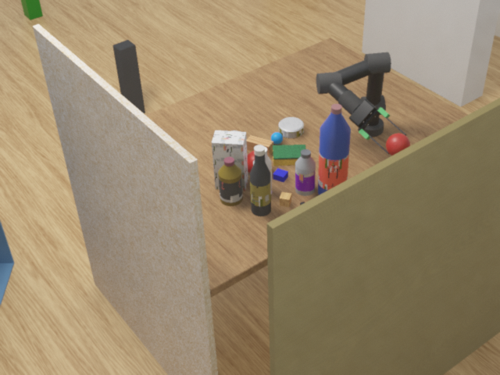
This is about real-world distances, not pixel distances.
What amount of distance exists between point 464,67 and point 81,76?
2241mm

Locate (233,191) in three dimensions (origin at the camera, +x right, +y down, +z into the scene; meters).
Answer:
(-0.050, 0.013, 2.210)

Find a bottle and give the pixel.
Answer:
[260,184]

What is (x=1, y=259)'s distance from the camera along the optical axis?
301.3 centimetres

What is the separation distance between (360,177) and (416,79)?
2486mm

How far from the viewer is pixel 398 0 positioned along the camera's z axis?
151.30 inches

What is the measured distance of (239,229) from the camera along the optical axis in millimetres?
2167

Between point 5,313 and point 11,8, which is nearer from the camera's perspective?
point 5,313

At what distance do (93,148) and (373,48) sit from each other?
2349 millimetres

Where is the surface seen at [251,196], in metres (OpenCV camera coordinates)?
(0.003, 0.026, 2.182)

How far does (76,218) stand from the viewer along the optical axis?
10.613 feet

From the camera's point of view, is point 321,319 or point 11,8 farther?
point 11,8

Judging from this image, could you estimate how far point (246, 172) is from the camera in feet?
7.535

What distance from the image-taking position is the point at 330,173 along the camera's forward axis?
7.162ft

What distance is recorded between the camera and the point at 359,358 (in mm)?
2085

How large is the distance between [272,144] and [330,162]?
1.046 feet

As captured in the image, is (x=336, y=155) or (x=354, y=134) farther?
(x=354, y=134)

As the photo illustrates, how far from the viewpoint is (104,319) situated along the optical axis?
2791 mm
